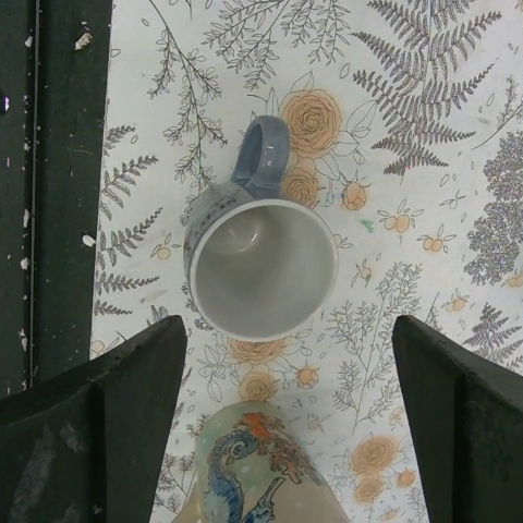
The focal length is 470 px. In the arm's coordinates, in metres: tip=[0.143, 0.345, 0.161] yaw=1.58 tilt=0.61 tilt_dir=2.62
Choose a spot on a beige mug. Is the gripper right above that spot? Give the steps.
Beige mug: pixel (258, 485)
Going straight down, the gripper lands at: (208, 215)
Offset right in the picture: about 0.007 m
Offset up in the picture: about -0.143 m
Picture right, in the arm's axes = (cos(yaw), sin(yaw)) = (cos(1.58), sin(1.58)) = (-0.009, 1.000)
Picture up, in the arm's axes = (-sin(yaw), cos(yaw)) = (-1.000, -0.009)
Move = offset right * picture right + offset up * picture up = 0.007 * (-0.009, 1.000) + (-0.143) * (-1.000, -0.009) = (0.143, 0.008) m
Goal = tip + move = (0.143, 0.345) + (0.143, 0.008) = (0.286, 0.353) m
Distance to move = sqrt(0.143^2 + 0.008^2) = 0.143 m
Lined up (within 0.02 m)? 0.143 >= 0.02, so no
